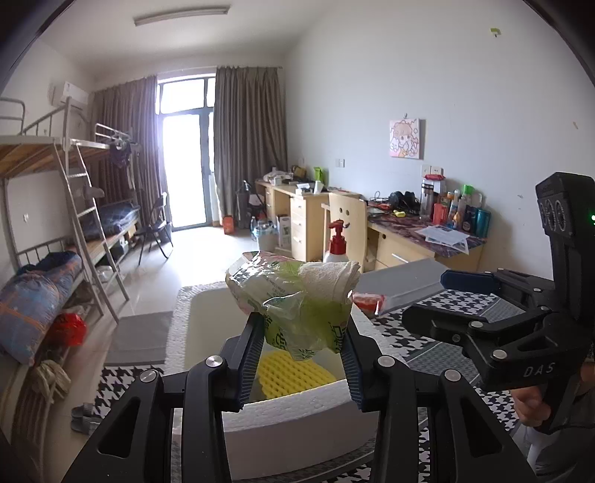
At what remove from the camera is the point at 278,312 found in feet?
0.323

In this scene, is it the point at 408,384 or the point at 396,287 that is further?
the point at 396,287

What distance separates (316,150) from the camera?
2605 mm

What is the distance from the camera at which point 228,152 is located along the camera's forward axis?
317.6cm

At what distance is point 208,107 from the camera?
9.511 ft

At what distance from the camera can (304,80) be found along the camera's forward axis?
2.436m

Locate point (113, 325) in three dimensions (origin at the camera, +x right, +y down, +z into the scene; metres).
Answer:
(-1.449, 0.522, 1.295)

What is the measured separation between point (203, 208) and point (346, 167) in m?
2.491

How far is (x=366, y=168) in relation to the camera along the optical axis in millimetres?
1844

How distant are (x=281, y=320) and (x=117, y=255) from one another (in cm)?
310.9

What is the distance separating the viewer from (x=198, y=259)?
244.7 cm

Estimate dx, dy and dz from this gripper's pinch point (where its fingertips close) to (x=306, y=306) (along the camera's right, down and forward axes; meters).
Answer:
(0.003, -0.015, -0.036)

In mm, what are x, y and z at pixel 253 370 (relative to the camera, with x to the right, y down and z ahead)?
(-19, 47, 87)

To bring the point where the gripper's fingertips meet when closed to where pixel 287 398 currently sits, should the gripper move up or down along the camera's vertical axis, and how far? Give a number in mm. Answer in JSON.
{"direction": "down", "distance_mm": 50}

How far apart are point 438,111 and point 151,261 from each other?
3.157 metres

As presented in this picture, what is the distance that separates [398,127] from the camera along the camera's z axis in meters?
1.370

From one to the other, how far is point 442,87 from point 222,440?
169.1 cm

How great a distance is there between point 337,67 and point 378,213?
1.850 meters

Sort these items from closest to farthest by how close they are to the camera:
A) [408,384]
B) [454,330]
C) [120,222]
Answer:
[408,384] < [454,330] < [120,222]

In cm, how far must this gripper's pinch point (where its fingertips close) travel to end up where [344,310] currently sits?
4.5

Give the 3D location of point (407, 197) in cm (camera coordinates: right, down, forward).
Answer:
(68.6, -39.2, 130.2)

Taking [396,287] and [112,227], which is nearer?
[396,287]

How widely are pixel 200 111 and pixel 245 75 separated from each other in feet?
3.072

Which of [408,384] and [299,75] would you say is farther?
[299,75]

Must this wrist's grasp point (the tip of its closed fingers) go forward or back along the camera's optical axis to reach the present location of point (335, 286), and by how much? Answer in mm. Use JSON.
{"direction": "back", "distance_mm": 36}

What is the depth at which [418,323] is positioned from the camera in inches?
4.70

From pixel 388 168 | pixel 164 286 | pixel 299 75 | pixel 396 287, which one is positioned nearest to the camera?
pixel 396 287
